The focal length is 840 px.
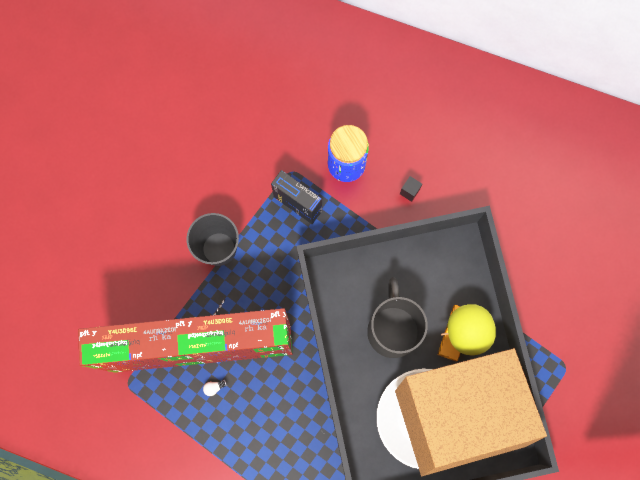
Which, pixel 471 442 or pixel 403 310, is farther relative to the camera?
pixel 403 310

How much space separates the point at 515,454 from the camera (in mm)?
1270

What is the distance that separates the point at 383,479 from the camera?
1263 mm

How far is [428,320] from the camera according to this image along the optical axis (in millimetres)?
1311

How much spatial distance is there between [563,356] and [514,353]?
148 millimetres

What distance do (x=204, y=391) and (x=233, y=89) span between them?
0.50 metres

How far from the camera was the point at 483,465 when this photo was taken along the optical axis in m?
1.27

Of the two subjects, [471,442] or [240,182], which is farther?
[240,182]

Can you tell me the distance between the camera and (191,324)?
111.9 centimetres

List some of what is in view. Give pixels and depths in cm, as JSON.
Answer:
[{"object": "mug", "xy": [397, 325], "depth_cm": 130.6}, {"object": "block", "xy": [410, 188], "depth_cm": 132.0}]

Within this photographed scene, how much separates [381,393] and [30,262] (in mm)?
592

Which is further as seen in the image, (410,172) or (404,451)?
(410,172)

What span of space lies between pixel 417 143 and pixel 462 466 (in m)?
0.52

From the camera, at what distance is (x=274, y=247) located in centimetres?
133.8

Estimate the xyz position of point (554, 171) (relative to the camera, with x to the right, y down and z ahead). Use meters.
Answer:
(0.382, -0.111, 1.363)

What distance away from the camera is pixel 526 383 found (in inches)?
46.50

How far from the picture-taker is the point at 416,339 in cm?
129.8

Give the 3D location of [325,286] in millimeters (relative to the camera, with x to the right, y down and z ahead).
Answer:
(9, 73, 1323)
